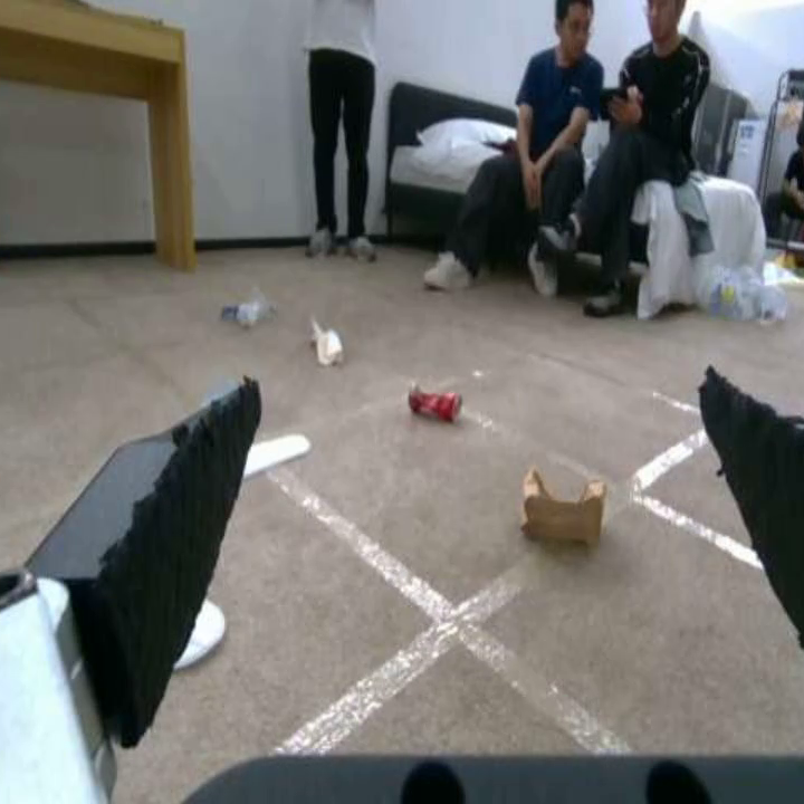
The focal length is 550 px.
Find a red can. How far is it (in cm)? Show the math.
Location: (433, 404)
Edges: (406, 400), (460, 409)
Span in pixels = sqrt((460 - 406)^2 + (409 - 400)^2) = 55 px
Real span ≈ 13.8 cm
Depth = focal length * real span / span in pixels = 550 * 13.8 / 55 = 138.0 cm
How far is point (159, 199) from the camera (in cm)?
266.8
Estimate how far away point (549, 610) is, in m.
0.822
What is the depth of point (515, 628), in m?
0.783
